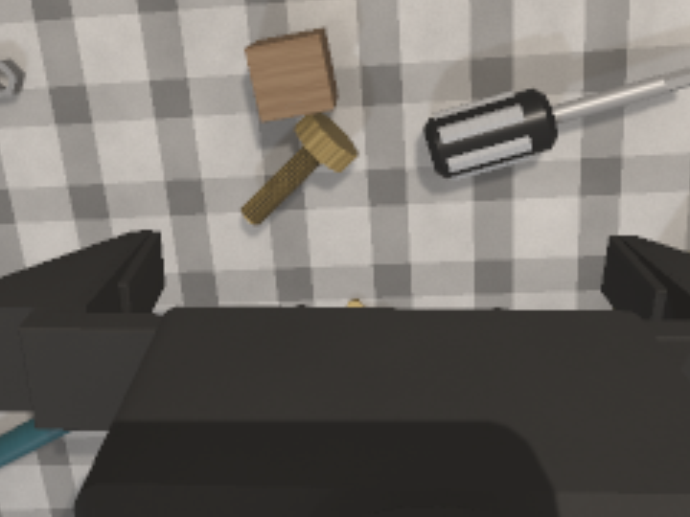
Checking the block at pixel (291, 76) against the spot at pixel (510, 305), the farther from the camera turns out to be the spot at pixel (510, 305).
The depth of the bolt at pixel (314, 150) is 0.224 metres.
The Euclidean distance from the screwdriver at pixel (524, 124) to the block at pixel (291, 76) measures 0.079 metres.
